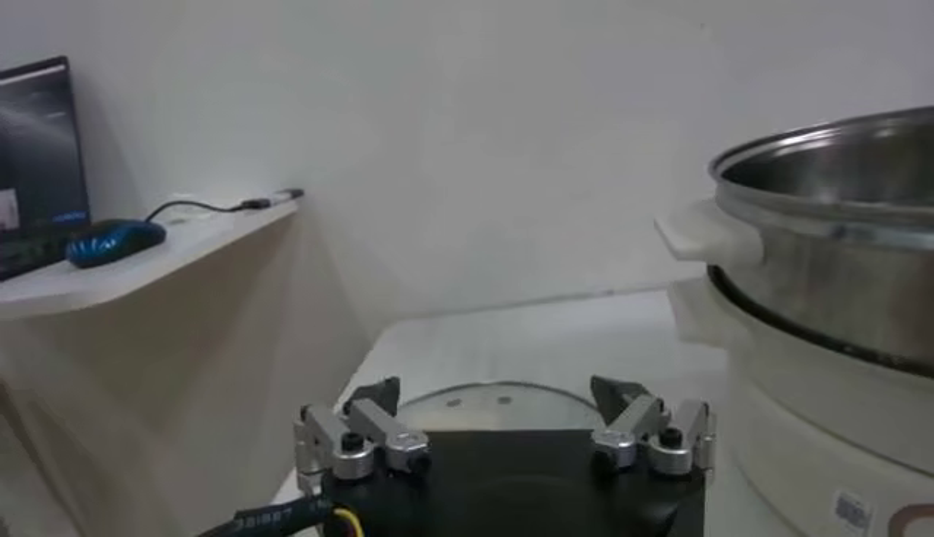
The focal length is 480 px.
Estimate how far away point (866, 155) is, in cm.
37.6
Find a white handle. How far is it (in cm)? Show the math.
Location: (705, 235)
Edge pixels: (660, 232), (758, 232)
Span in the image = 758 - 660 = 98 px
Real span ≈ 5.6 cm
Depth = focal length × real span / span in the image = 480 × 5.6 / 98 = 27.4 cm
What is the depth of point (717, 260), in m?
0.269
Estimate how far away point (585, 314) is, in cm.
63.4
